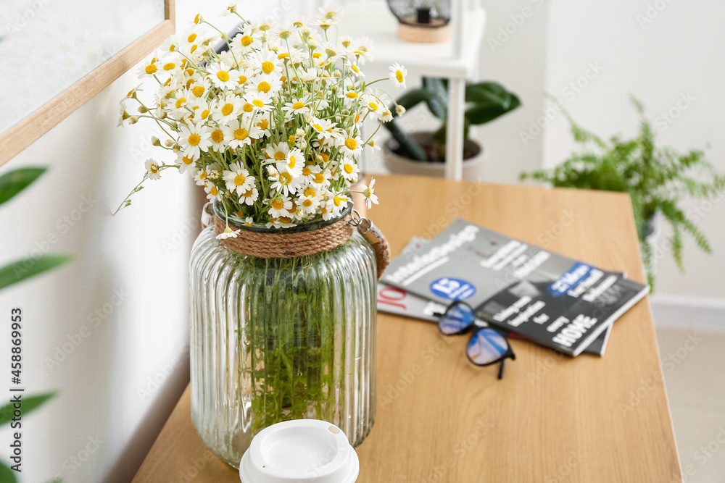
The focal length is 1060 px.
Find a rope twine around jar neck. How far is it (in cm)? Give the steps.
Pixel: (302, 238)
Edge pixels: (202, 224), (389, 245)
Span in pixels = √((389 - 202)² + (245 - 224)²) = 188 px
Physical span ≈ 17.3 cm
Distance = focal length · physical span / span in pixels = 1060 · 17.3 / 188 = 97.5 cm
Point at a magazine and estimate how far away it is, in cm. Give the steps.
Pixel: (516, 286)
Edge pixels: (399, 255), (623, 312)
Span in pixels = √((623 - 399)² + (312 - 255)²) = 231 px
Physical span ≈ 29.3 cm
Distance = focal length · physical span / span in pixels = 1060 · 29.3 / 231 = 134.5 cm
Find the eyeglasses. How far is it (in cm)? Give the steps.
Pixel: (480, 339)
Edge pixels: (446, 310), (504, 360)
Span in pixels = √((504 - 446)² + (360 - 310)²) = 77 px
Physical span ≈ 9.0 cm
Distance = focal length · physical span / span in pixels = 1060 · 9.0 / 77 = 123.9 cm
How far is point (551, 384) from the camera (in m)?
1.186
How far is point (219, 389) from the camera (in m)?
1.030
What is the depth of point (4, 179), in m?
0.831
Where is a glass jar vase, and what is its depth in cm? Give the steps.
Pixel: (280, 338)
Edge pixels: (228, 462), (350, 203)
Span in pixels = √((350 - 228)² + (462 - 203)²) = 286 px
Physical span ≈ 27.1 cm
Distance = focal length · physical span / span in pixels = 1060 · 27.1 / 286 = 100.4 cm
